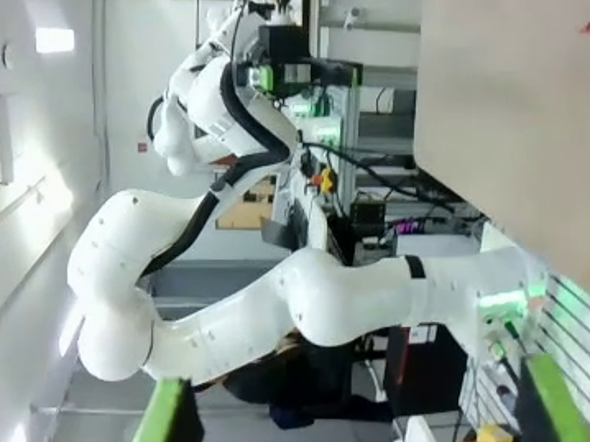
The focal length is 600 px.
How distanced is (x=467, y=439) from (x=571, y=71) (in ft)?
2.443

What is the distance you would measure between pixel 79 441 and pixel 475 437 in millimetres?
3751

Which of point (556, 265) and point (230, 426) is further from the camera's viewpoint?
point (230, 426)

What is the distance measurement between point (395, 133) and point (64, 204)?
3410 millimetres

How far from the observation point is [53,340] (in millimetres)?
4663

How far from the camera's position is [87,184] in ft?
17.851

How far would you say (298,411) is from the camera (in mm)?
3469

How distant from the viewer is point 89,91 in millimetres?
5437

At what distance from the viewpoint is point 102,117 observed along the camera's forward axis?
5531mm

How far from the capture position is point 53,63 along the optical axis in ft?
14.524

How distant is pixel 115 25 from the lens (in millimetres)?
5234

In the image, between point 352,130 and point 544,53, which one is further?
point 352,130

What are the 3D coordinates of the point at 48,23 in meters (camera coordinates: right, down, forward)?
(-1.930, -1.549, 4.253)

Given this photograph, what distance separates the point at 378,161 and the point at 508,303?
167.4 cm

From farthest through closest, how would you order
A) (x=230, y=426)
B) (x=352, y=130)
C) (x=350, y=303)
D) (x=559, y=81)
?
(x=230, y=426) > (x=352, y=130) > (x=350, y=303) > (x=559, y=81)

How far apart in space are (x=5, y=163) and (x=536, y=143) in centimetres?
363.6

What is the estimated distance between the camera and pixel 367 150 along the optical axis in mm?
2444

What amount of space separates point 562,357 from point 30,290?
4.081 meters

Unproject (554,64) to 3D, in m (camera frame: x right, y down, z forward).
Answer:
(0.284, -0.169, 0.596)

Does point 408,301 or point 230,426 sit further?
point 230,426

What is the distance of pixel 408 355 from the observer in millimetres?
2369

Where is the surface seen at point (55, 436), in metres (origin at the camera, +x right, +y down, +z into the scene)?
(-1.772, 1.611, 4.011)

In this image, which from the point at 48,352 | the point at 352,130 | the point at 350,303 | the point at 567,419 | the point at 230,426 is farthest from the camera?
the point at 48,352
